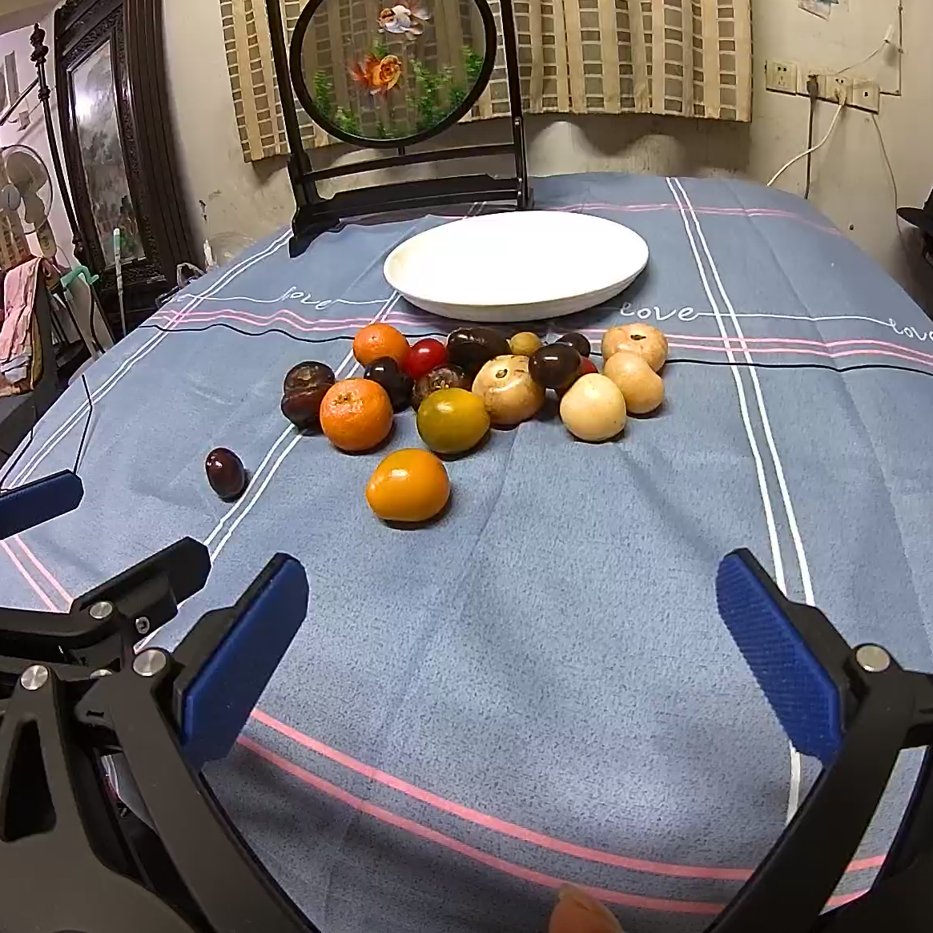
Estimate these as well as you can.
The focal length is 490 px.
[request] To guard the red cherry tomato at (424,356) against a sideways collision with the pale yellow round fruit at (593,410), on which side of the red cherry tomato at (424,356) should a bumper go, right or left?
[reply] Right.
[request] Imagine a barrier running down the right edge of the frame. Which would be nearer to it sideways, the red cherry tomato at (424,356) or the pale yellow round fruit at (593,410)?
[reply] The pale yellow round fruit.
